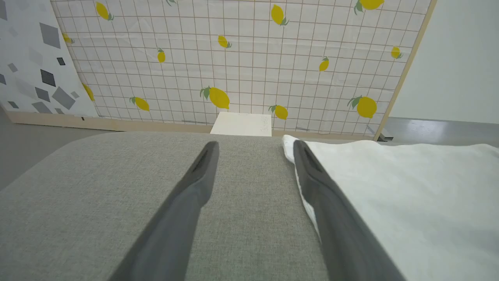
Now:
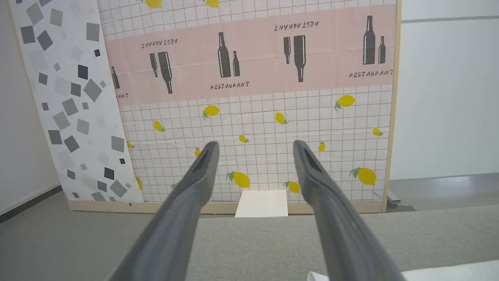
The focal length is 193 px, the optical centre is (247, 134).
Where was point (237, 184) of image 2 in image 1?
[214, 103]
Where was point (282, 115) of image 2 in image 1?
[281, 11]
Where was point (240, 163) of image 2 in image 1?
[218, 76]
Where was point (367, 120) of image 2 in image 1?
[389, 34]
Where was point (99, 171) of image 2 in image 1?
[34, 74]
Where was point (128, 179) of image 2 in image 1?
[74, 86]
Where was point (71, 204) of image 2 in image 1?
[11, 116]
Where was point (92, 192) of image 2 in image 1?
[32, 102]
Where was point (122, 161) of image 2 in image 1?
[61, 62]
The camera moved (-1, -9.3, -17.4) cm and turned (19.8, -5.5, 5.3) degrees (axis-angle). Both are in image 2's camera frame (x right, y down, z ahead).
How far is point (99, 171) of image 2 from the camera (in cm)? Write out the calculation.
Match in image 1: (34, 74)
Lens distortion: too large to triangulate
Depth ≈ 107.5 cm
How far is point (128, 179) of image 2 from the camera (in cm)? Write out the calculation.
Match in image 1: (74, 86)
Lens distortion: too large to triangulate
Depth ≈ 106.1 cm
